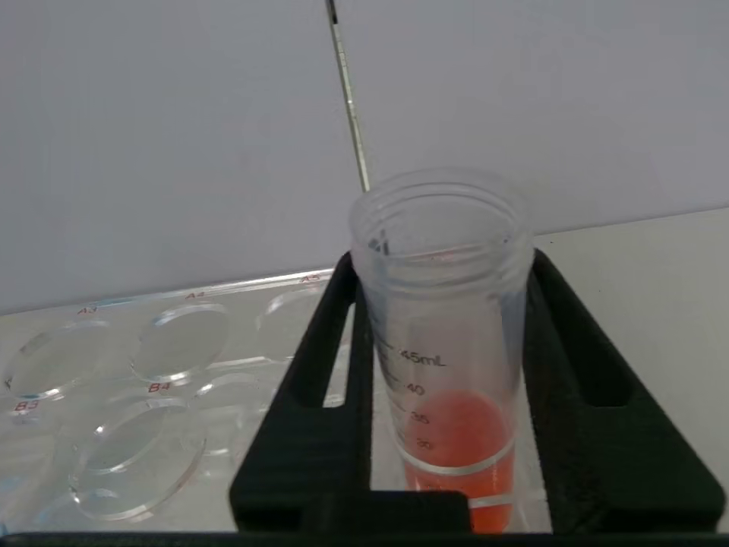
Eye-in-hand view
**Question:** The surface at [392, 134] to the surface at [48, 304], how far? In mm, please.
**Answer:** about 229 mm

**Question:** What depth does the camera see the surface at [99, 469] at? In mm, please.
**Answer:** about 199 mm

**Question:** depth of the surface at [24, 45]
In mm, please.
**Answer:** about 211 mm

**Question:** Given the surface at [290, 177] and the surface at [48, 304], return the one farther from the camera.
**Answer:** the surface at [48, 304]

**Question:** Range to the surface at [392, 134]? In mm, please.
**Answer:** about 238 mm

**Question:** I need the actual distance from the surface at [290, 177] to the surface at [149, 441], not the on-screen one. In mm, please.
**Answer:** about 135 mm

